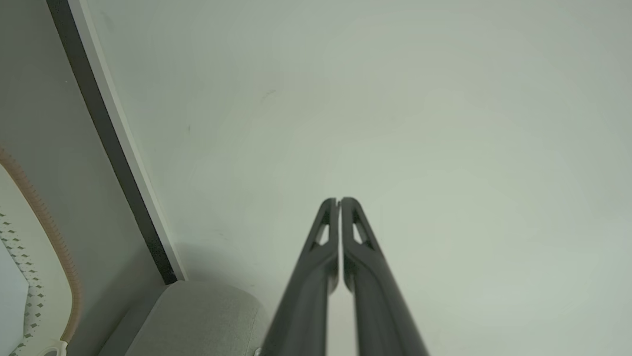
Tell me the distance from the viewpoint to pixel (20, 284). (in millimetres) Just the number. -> 381
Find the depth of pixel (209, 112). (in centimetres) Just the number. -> 59
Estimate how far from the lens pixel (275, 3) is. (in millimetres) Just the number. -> 483
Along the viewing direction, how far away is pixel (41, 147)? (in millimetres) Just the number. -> 501
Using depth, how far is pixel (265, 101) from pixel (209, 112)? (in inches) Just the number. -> 5
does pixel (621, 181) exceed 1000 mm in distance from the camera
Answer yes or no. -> no
